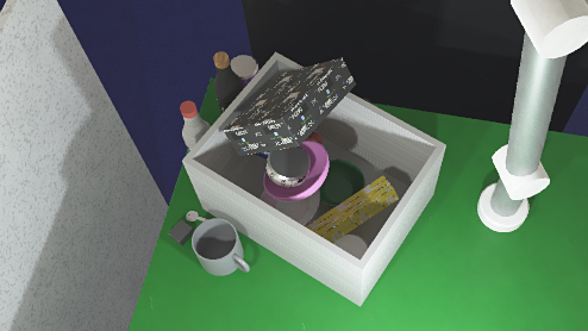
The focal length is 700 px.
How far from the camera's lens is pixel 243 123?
1295 millimetres

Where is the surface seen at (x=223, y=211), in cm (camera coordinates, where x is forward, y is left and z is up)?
(145.3, 14.3, -9.4)

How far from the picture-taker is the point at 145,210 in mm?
2312

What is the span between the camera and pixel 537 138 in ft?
3.731

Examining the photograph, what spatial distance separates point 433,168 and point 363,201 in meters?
0.170

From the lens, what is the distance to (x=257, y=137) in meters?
1.279

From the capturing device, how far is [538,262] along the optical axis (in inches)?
56.06

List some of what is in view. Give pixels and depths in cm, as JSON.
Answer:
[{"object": "can", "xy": [288, 167], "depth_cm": 136.8}, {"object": "mug", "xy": [218, 245], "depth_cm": 148.8}, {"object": "bowl", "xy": [341, 182], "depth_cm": 153.5}]

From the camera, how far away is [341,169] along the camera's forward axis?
153.6 cm

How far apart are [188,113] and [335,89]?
288mm

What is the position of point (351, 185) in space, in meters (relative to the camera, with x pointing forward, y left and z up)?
(1.530, -0.126, -0.043)

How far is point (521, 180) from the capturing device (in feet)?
4.168

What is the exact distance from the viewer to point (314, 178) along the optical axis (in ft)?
4.551

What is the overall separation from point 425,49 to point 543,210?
24.12 inches
